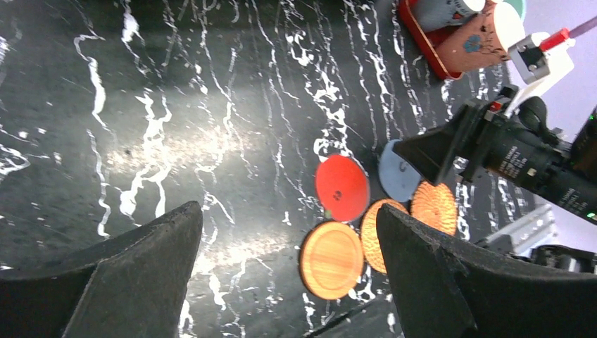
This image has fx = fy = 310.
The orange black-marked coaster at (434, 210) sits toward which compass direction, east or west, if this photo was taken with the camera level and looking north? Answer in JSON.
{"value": "east"}

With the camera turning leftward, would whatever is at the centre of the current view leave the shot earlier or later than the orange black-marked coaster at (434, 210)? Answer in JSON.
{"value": "later"}

